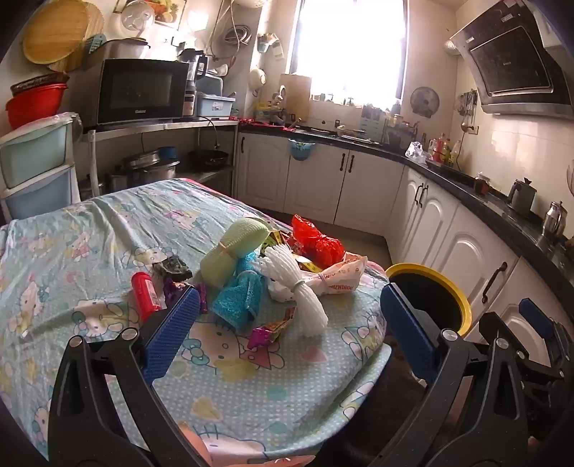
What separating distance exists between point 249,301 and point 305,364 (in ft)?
0.350

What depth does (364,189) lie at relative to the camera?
1.534 m

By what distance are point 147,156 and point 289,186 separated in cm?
104.4

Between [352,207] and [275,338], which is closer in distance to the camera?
[275,338]

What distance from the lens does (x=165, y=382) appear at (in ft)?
0.570

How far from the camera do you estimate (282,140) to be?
4.989 ft

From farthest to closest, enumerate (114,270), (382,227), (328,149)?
(382,227)
(328,149)
(114,270)

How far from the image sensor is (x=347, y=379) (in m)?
0.218

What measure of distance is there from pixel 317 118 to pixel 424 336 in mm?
2147

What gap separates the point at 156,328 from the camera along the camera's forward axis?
0.233ft

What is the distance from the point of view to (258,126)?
1.516 metres

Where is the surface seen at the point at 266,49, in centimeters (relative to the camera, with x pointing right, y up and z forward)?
(-19.5, 167.1, 156.2)

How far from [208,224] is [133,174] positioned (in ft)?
2.561

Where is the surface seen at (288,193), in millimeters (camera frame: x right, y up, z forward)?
(16, 271, 1698)

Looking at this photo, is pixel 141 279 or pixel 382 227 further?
pixel 382 227

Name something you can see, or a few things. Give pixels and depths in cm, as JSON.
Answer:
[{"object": "cartoon-print cloth-covered counter", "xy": [108, 230], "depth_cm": 38.7}]

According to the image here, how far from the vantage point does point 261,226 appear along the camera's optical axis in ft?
1.095

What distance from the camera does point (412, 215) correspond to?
3.731 ft
